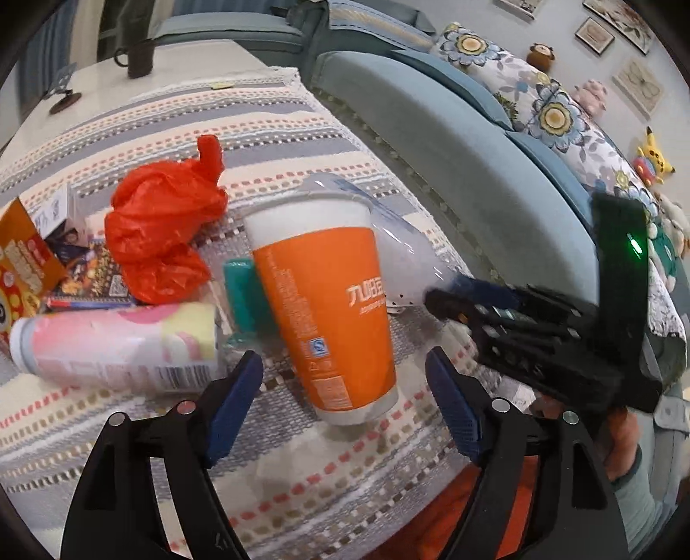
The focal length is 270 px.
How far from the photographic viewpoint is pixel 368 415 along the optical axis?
5.04 inches

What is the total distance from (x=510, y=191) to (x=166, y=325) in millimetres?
737

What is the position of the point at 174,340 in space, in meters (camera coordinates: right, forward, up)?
(-0.083, 0.108, -0.027)

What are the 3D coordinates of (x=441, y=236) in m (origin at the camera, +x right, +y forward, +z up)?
(0.120, 0.311, 0.061)

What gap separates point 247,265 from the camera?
166mm

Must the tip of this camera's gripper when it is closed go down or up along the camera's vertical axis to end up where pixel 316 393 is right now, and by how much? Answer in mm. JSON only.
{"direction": "down", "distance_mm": 20}

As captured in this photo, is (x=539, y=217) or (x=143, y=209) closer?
(x=143, y=209)

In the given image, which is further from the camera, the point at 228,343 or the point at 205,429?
the point at 228,343

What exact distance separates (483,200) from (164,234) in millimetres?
726

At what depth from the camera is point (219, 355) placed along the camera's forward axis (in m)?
0.12

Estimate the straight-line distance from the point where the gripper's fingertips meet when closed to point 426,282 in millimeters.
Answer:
93

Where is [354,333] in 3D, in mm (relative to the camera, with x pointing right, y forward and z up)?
(4, 121, -22)

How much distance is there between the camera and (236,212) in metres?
0.22

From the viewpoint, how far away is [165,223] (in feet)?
0.43

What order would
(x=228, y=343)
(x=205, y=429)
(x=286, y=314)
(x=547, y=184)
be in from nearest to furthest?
(x=205, y=429) → (x=286, y=314) → (x=228, y=343) → (x=547, y=184)

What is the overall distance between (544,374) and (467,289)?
0.10 meters

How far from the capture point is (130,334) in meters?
0.10

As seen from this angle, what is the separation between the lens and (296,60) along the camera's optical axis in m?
0.93

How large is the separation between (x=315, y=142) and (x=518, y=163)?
697mm

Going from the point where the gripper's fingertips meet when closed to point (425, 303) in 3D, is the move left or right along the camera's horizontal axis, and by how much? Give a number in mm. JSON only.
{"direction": "right", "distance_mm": 59}

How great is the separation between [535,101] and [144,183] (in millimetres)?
1401

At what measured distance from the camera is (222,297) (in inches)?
7.05

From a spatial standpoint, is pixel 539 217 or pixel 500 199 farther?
pixel 500 199

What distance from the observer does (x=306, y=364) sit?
12.3cm

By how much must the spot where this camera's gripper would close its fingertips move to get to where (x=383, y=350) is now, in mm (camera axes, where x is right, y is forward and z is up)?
(20, 2, 2)

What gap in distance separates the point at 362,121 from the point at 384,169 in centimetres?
66.9

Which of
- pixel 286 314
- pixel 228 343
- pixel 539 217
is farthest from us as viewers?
pixel 539 217
